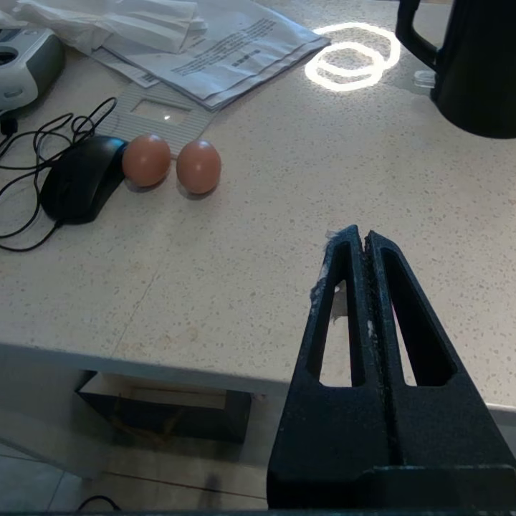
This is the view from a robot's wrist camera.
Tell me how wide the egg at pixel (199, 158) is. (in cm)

4.3 cm.

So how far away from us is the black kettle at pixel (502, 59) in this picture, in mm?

456 mm.

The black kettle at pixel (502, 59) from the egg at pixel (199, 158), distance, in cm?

31.3 cm.

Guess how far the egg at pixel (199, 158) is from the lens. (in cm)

45.5 cm.

